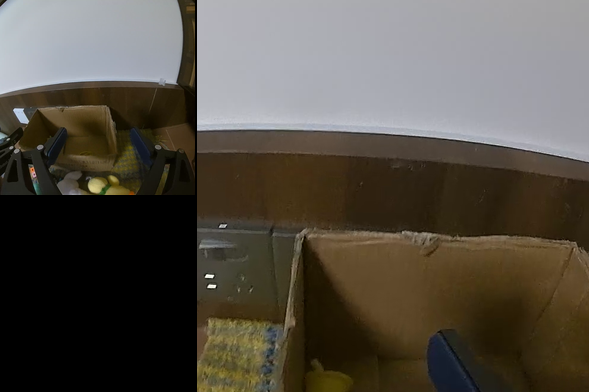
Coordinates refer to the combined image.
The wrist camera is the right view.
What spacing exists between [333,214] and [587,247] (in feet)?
0.79

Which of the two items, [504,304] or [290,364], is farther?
[504,304]

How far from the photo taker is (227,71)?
256mm

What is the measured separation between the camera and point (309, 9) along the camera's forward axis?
243 mm

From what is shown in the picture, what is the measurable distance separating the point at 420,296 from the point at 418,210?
0.07 meters

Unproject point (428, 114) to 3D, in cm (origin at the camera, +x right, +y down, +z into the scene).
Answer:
(3.1, -6.6, 29.3)

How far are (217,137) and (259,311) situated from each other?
0.568 ft

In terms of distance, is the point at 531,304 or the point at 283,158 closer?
the point at 283,158

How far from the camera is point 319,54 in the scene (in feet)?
0.85

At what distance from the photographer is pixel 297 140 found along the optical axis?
26.6 centimetres

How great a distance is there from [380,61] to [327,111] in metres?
0.06

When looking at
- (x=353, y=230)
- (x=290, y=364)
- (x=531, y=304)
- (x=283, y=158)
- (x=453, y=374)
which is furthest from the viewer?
(x=531, y=304)

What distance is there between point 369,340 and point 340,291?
6.7 cm

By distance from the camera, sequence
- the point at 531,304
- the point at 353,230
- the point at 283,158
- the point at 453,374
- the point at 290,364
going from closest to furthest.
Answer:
the point at 453,374
the point at 290,364
the point at 283,158
the point at 353,230
the point at 531,304

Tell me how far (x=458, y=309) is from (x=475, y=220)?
0.08 metres

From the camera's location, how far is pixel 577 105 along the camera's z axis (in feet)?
0.98

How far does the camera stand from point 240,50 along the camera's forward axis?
250mm

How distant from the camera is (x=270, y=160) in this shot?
253mm

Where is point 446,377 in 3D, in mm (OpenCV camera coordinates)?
(18, 50, 95)

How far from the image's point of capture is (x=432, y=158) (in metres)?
0.27

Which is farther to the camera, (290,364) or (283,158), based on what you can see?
(283,158)

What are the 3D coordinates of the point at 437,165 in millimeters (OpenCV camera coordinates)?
(33, -22, 266)

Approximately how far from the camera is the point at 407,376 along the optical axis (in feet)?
1.04
